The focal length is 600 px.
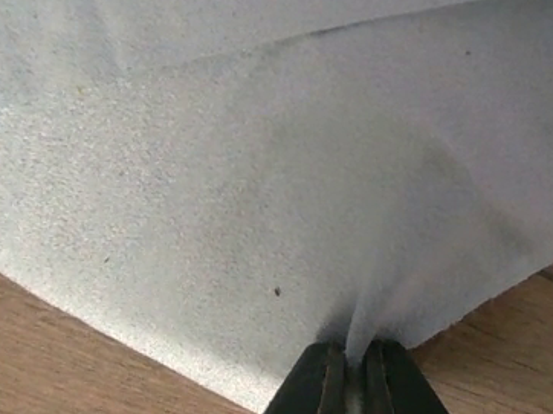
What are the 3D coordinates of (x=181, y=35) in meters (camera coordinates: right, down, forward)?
(-0.012, -0.022, 0.076)

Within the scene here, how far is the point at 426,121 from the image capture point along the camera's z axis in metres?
0.08

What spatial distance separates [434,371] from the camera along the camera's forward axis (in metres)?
0.10

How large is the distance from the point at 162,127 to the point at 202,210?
1.3 centimetres

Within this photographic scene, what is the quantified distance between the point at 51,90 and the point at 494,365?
0.254ft

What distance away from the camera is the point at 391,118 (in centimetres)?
7.6

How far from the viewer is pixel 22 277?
0.10 meters

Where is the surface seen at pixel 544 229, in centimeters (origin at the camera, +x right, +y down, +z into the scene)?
(3.7, 0.3, 8.0)

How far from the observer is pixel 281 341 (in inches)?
3.82

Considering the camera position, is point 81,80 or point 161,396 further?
point 161,396

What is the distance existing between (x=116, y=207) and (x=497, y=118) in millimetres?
56

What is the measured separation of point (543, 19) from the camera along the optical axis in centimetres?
6.7

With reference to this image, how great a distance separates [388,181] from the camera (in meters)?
0.08

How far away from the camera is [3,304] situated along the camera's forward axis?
0.346 feet

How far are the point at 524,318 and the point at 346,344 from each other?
0.091 feet

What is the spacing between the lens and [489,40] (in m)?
0.07

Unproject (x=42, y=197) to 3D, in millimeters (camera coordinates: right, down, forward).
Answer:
(-34, -2, 93)

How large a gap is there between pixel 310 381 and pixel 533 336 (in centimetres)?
3.6

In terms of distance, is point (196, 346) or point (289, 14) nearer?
point (289, 14)
